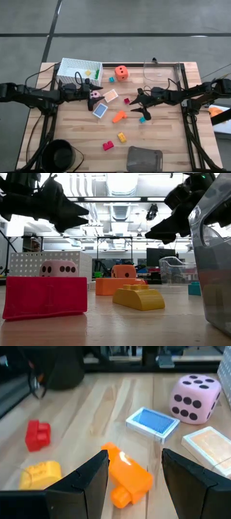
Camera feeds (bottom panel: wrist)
Input: how much to nudge the hand left or right for the orange brick at (x=126, y=475)
Output: Left: 0.6 cm.
Input: Would you say the end effector should go up or down, in its camera view, to point directly at the orange brick at (x=126, y=475)?
A. down
B. up
Output: A
Input: Along the line the hand is pointing, how far ahead of the fingertips does the orange brick at (x=126, y=475) lie?
A. 12.5 cm
B. 8.4 cm
Output: B
